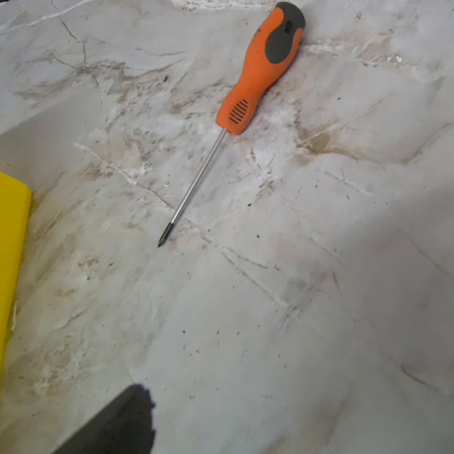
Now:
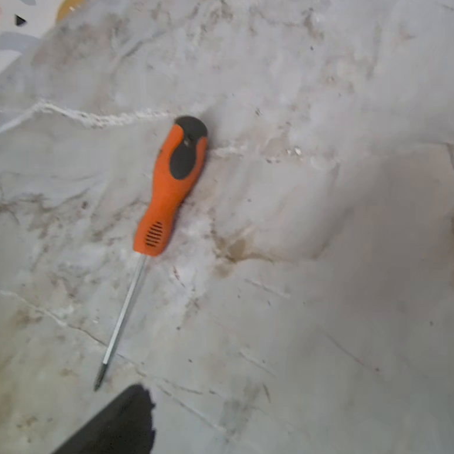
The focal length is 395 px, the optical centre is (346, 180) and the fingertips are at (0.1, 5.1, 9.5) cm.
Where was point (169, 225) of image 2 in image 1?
[253, 107]
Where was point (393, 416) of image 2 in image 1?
out of view
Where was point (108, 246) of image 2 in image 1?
[186, 119]
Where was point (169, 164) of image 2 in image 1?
[265, 45]
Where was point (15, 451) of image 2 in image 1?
[74, 285]
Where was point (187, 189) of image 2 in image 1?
[277, 77]
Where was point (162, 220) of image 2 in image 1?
[248, 99]
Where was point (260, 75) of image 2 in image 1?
out of view
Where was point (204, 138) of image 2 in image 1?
[301, 31]
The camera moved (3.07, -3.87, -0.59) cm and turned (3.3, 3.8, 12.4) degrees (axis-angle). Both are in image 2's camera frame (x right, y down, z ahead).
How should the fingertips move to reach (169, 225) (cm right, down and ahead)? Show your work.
Match in image 1: (253, 107)
Lens distortion: small, but non-square pixels can throw off triangulation
Depth by eye ≈ 24.3 cm
Right of the camera ≈ -10.9 cm
Down from the camera ≈ 2.6 cm
From the fingertips = (right, down, depth) - fingertips = (-10.9, 2.6, 24.3) - (0.1, 5.1, 9.5) = (-11.0, -2.5, 14.8) cm
Would closing now pinch that exact spot? no
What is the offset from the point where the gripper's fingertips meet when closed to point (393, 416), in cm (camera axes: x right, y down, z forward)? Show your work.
Match in image 1: out of view, so can't triangulate
Depth by eye ≈ 16.2 cm
Right of the camera ≈ 1.9 cm
Down from the camera ≈ 9.0 cm
From the fingertips = (right, down, depth) - fingertips = (1.9, 9.0, 16.2) - (0.1, 5.1, 9.5) = (1.8, 3.9, 6.7) cm
Would closing now pinch that exact spot? no
